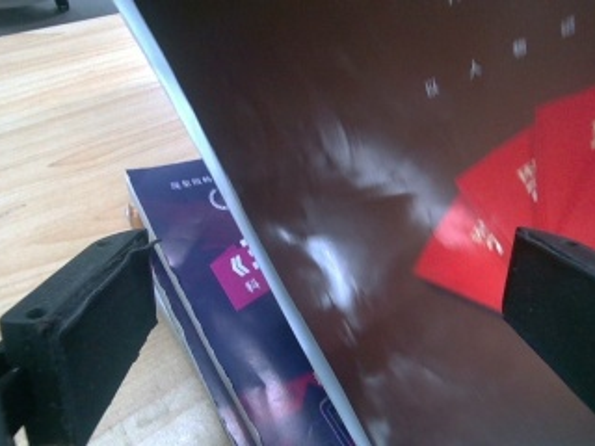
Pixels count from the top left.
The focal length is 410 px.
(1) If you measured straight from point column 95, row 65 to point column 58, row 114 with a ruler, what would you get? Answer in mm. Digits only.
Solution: 66
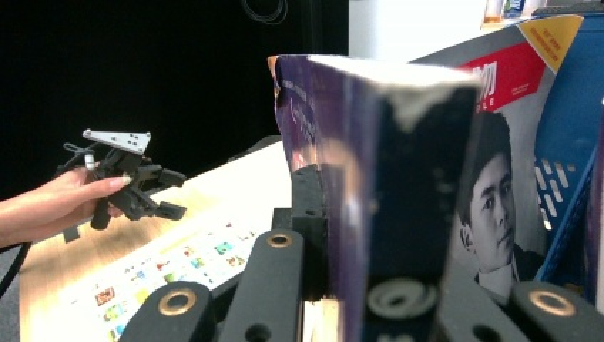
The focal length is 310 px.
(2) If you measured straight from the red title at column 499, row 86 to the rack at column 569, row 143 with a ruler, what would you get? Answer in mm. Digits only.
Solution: 117
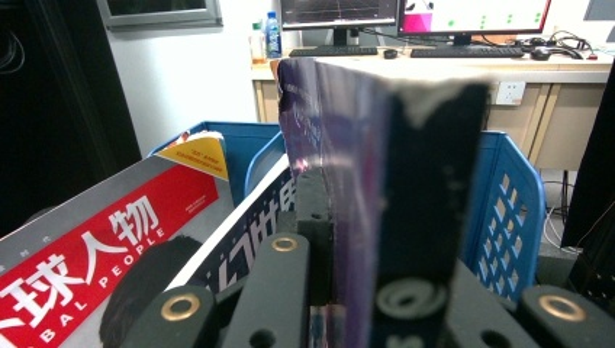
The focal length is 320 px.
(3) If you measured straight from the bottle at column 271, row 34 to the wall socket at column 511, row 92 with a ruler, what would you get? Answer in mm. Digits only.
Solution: 1044
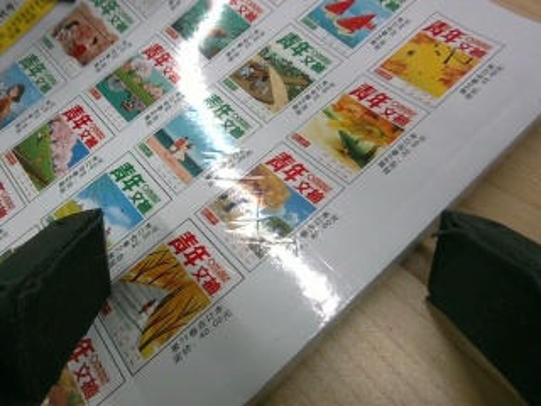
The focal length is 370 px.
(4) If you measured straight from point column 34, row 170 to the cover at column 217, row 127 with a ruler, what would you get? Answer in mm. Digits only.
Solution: 65
